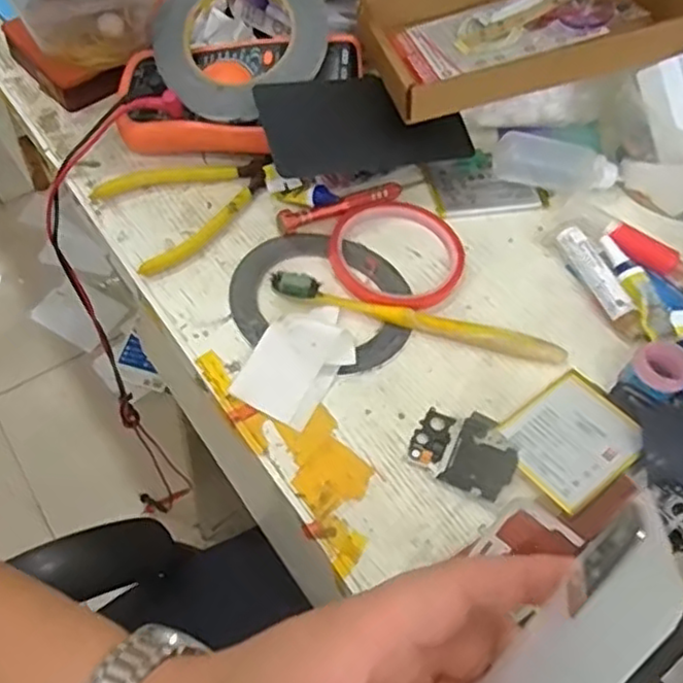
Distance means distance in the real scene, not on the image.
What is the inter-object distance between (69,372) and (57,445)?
14.0 cm

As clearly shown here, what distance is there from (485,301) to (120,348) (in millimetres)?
982

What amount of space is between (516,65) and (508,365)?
0.200 metres

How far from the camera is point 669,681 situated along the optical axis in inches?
13.05

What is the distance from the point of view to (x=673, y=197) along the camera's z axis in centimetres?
53.0

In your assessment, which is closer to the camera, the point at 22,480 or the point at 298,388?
the point at 298,388

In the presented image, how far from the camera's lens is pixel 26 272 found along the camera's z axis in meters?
1.406

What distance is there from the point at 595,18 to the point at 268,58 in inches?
9.16

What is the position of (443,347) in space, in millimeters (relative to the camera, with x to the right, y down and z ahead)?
(63, 3, 460)

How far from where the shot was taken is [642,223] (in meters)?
0.548

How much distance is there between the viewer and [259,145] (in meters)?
0.489

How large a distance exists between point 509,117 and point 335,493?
0.327 meters

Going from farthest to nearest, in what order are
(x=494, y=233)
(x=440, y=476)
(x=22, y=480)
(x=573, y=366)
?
(x=22, y=480), (x=494, y=233), (x=573, y=366), (x=440, y=476)

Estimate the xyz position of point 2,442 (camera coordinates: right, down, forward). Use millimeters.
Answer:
(-630, 189, 1246)

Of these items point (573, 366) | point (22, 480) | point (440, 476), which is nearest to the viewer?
point (440, 476)

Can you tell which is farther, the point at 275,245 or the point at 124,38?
the point at 124,38

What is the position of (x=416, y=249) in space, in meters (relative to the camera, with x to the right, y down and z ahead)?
(0.051, -0.065, 0.503)

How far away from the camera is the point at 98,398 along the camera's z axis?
1.319 metres

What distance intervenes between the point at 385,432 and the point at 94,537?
9.09 inches

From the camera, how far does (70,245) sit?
1.330 m

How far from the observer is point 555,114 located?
0.551 m

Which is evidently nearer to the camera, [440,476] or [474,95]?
[440,476]

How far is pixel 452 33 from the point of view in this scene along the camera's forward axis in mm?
528
